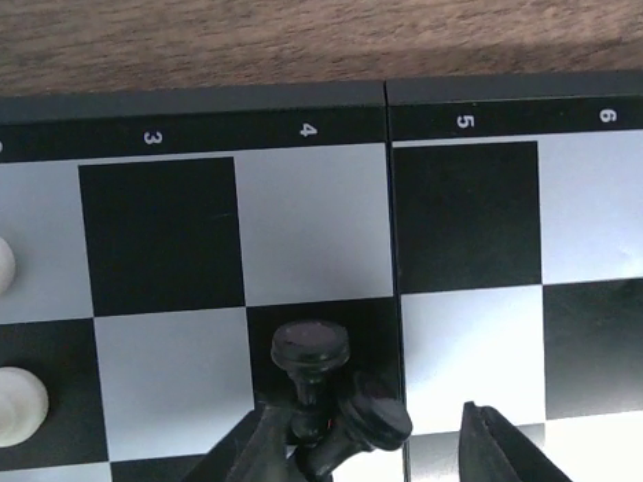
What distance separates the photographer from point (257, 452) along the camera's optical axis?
0.077 meters

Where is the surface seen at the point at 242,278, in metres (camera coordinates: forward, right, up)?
(0.116, -0.016, -0.008)

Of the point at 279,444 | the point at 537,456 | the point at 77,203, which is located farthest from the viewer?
the point at 77,203

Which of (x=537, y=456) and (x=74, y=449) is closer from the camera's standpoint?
(x=537, y=456)

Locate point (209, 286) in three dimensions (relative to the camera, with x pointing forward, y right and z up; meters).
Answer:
(0.116, -0.023, -0.010)

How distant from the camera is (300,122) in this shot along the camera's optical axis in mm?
113

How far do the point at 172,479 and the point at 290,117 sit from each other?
0.082 metres

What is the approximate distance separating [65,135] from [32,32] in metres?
0.033

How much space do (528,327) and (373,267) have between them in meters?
0.037

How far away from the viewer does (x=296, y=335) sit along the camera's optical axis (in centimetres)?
11.0

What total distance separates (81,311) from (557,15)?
0.128 metres

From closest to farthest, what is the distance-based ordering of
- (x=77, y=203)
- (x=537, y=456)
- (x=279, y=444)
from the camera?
(x=537, y=456)
(x=279, y=444)
(x=77, y=203)

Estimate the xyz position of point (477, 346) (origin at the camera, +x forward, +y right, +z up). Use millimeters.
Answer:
(116, 35, -23)

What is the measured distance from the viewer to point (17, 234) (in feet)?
0.379

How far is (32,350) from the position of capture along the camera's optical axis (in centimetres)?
11.7

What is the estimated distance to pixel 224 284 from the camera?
11.6 cm

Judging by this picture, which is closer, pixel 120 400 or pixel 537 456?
pixel 537 456

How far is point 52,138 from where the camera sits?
11.4 centimetres

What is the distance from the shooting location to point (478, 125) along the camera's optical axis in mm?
112

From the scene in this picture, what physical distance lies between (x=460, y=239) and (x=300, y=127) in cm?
4.2

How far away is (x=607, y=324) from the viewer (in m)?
0.116

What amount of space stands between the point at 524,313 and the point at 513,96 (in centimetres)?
4.7

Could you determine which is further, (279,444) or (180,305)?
(180,305)
